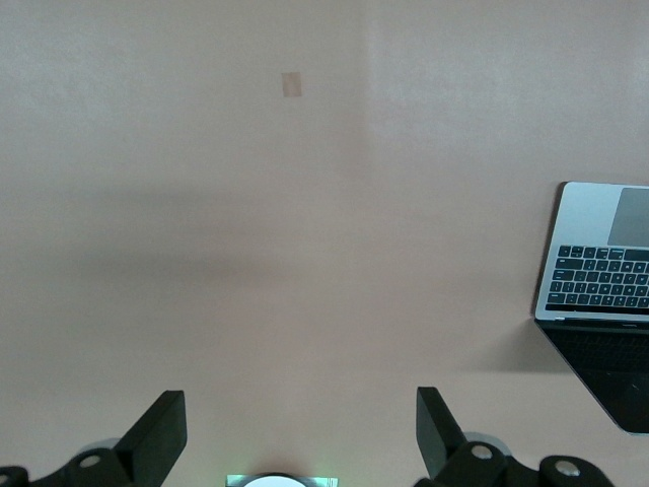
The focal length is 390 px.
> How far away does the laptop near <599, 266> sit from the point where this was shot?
22.6 in
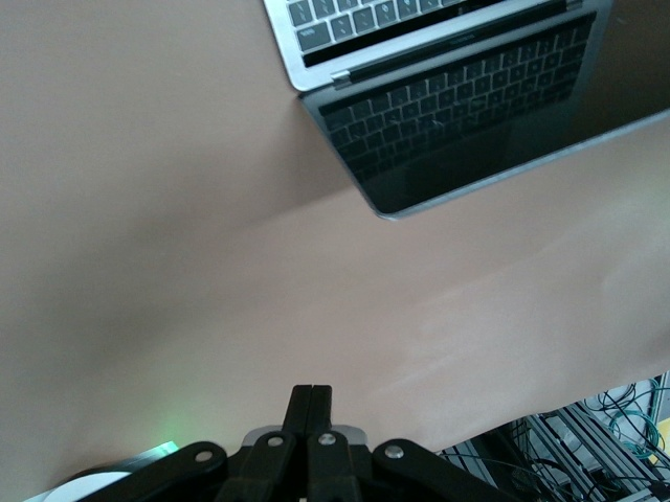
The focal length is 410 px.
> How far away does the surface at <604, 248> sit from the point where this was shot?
20.1 in
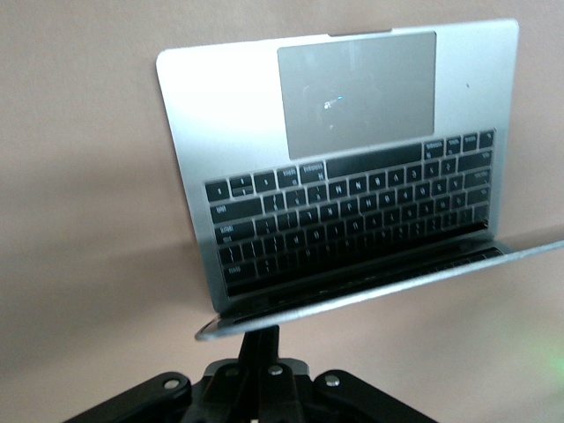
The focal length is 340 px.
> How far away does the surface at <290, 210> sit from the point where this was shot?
11.3 in
